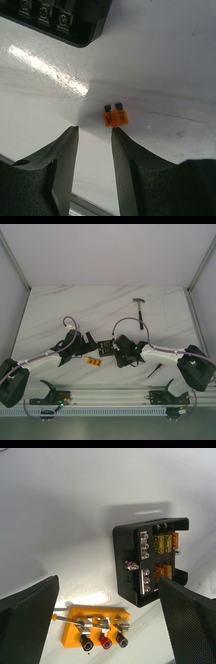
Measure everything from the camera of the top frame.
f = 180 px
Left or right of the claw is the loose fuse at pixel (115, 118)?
right
